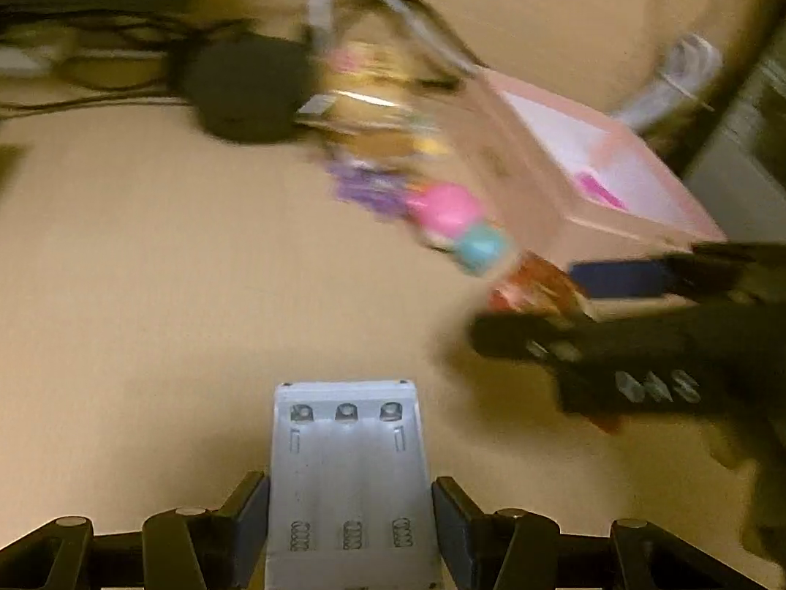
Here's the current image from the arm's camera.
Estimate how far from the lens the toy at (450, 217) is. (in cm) 31.2 cm
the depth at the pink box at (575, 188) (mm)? 310 mm
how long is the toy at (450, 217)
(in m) 0.061 m
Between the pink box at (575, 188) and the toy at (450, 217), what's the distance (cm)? 8.5 cm
